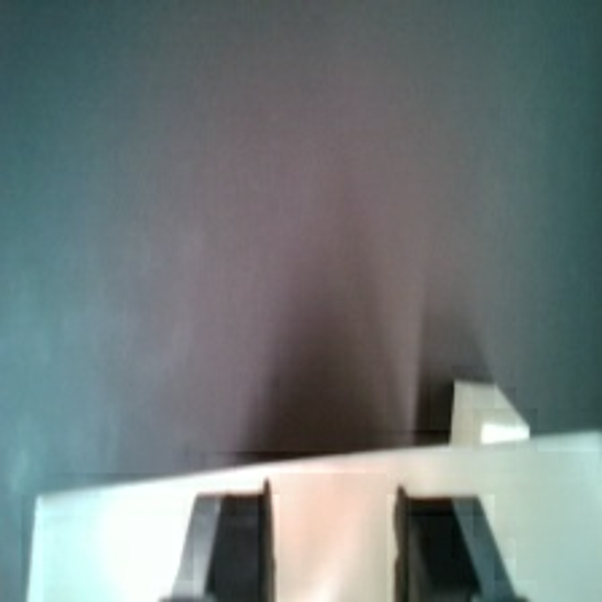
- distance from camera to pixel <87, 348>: 20 centimetres.
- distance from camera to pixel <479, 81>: 19 centimetres.
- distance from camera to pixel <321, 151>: 19 centimetres.
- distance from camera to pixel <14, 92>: 18 centimetres.
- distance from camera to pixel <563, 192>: 20 centimetres.
